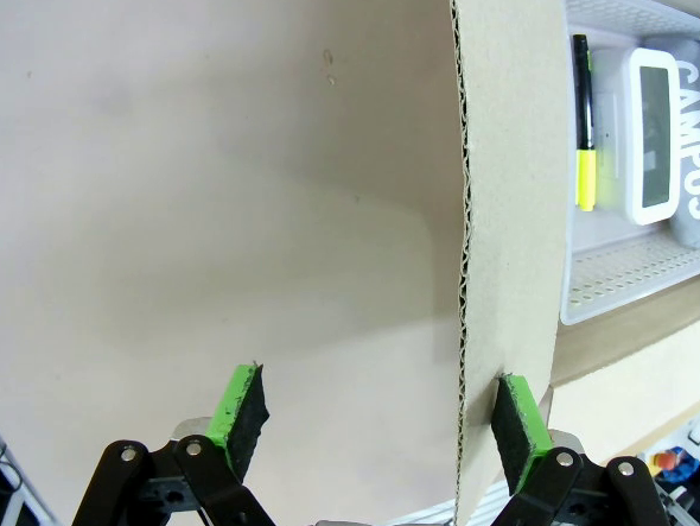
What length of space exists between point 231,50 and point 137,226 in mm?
122

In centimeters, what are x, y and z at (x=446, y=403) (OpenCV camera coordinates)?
(8.5, 12.3, 35.7)

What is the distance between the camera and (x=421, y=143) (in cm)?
27.6

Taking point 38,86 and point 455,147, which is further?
point 455,147

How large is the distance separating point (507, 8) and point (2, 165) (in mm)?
290

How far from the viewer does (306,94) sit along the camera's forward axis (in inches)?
9.77

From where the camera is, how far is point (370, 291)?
302 millimetres

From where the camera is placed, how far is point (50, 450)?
0.914 ft

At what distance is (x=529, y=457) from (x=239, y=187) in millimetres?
219

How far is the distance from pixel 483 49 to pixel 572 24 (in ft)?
0.779

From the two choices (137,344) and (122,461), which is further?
(137,344)

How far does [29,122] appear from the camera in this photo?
0.206 meters

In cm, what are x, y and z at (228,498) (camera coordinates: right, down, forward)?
(-2.5, 4.8, 7.8)

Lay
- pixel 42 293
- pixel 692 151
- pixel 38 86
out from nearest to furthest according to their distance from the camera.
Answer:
pixel 38 86
pixel 42 293
pixel 692 151

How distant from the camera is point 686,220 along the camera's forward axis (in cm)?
30.0

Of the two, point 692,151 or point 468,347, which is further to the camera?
point 692,151

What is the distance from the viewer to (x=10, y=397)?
25.6 cm

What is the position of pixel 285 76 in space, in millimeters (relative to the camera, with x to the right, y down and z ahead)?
(-39, -112, 241)

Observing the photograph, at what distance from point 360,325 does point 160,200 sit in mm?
163

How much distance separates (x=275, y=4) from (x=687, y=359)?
1.304ft

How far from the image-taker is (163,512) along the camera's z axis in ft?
0.297

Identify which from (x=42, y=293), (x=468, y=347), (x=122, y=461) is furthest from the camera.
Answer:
(x=42, y=293)

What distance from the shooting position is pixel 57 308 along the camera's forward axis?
24.8 centimetres
